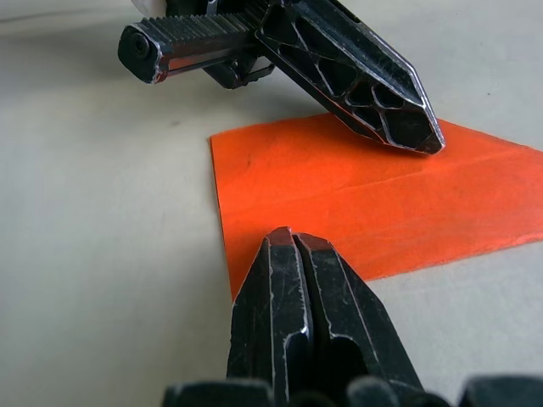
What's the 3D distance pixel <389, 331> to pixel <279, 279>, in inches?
0.9 in.
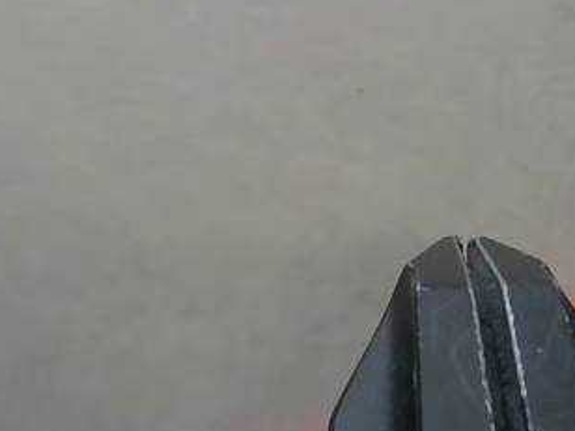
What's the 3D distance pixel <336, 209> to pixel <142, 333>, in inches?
1.4 in.
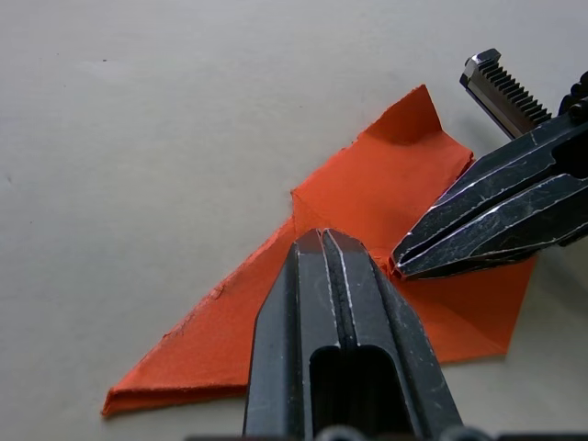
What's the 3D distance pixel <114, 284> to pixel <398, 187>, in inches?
3.9 in.
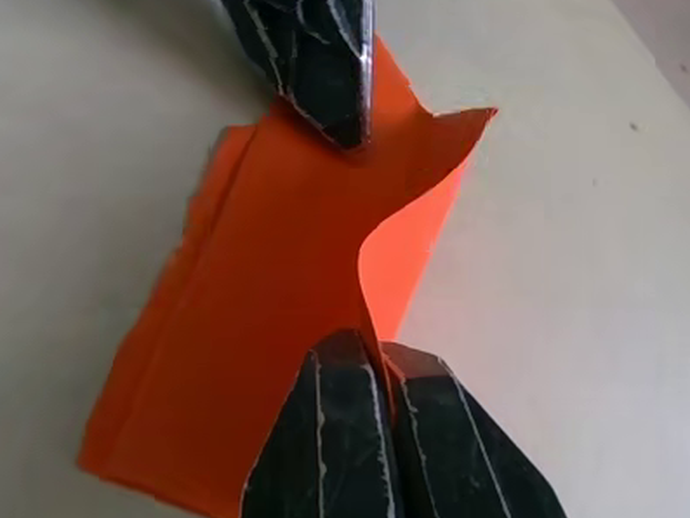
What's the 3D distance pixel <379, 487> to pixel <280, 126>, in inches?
4.0 in.
